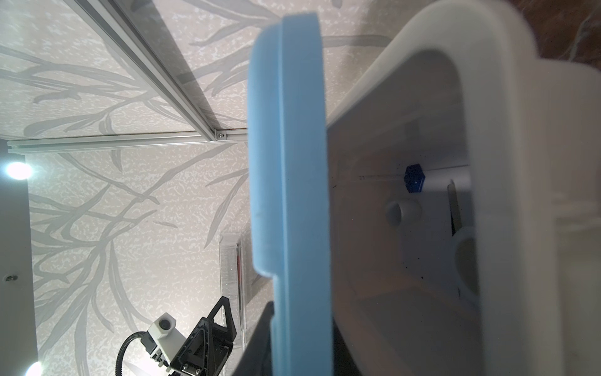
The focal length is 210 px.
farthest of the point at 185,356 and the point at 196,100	The point at 196,100
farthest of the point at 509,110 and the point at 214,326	The point at 214,326
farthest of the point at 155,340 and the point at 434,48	The point at 155,340
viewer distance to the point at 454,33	6 cm
